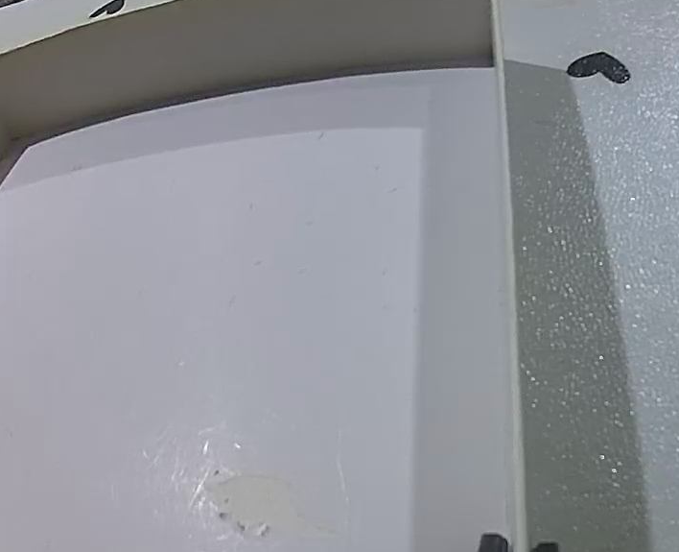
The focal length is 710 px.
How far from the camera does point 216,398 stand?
216 mm

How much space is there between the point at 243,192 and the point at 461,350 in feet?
0.392

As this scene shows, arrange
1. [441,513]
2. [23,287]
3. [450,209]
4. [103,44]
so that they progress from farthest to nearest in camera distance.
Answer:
1. [103,44]
2. [23,287]
3. [450,209]
4. [441,513]

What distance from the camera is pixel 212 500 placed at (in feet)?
0.632

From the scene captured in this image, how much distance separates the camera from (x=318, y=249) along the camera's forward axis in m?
0.249

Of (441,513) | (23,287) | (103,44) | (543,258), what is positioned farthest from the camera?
(103,44)

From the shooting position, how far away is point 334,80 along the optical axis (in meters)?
0.323

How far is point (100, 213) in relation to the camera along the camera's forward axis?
0.300 meters

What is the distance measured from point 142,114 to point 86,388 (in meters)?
0.163

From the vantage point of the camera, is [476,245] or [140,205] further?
[140,205]

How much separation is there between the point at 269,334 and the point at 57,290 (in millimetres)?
104

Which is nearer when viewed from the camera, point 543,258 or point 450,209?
point 543,258

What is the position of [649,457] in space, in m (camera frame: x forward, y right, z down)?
(0.169, 0.080, 0.047)

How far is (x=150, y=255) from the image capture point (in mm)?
270

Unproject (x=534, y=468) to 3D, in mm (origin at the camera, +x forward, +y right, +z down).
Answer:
(175, 50, 50)

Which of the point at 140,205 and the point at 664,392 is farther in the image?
the point at 140,205

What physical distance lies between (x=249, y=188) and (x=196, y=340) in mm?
73

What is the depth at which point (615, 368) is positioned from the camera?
7.45 inches

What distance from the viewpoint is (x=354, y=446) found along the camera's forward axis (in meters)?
0.193

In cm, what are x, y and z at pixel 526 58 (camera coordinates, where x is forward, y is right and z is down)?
(30.8, 8.0, -10.1)

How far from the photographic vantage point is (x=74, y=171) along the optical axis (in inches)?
13.01

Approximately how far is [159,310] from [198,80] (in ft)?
0.465

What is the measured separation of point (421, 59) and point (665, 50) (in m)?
0.112
